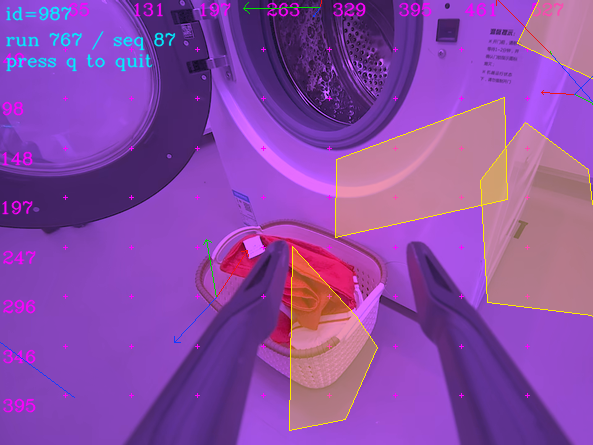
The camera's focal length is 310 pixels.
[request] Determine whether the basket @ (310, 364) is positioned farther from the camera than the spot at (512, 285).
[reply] No.
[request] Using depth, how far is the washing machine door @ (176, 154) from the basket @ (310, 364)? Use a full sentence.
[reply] Between the washing machine door @ (176, 154) and the basket @ (310, 364), the distance is 421 millimeters.
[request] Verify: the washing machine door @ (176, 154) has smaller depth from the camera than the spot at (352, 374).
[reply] No.
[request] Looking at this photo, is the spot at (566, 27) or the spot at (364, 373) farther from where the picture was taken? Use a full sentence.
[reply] Of the spot at (566, 27) and the spot at (364, 373), the one with the larger depth is the spot at (364, 373).
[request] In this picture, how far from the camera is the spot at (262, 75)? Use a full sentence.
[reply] The depth of the spot at (262, 75) is 540 millimeters.
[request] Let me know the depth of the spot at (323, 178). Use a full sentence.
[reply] Relative to the camera, the spot at (323, 178) sits at a depth of 539 millimeters.
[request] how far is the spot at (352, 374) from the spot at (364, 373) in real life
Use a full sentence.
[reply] The spot at (352, 374) lies at a distance from the spot at (364, 373) of about 22 millimeters.
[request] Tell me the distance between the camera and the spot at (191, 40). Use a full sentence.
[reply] The z-distance from the camera to the spot at (191, 40) is 532 millimeters.
